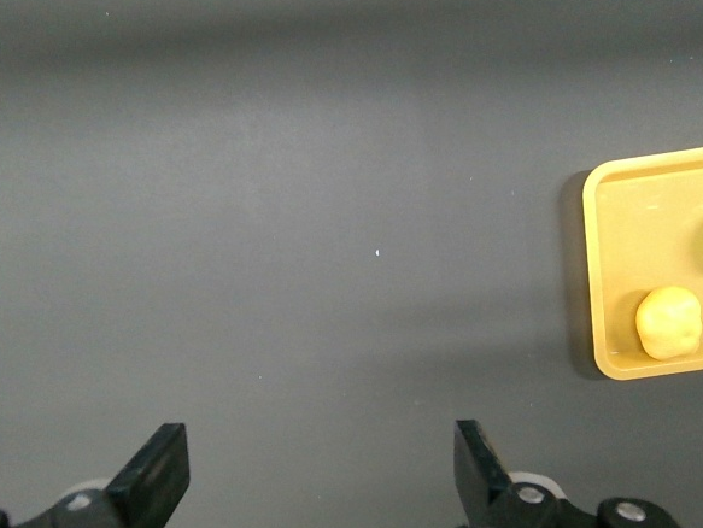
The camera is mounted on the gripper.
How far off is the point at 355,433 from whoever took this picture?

Around 60.1 cm.

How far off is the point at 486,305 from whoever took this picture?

Around 57.9 cm.

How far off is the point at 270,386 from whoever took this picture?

Around 59.6 cm.

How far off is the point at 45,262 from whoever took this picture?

Around 58.1 cm.

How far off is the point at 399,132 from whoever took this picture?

Around 55.7 cm.

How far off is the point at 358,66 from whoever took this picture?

Around 55.0 cm.

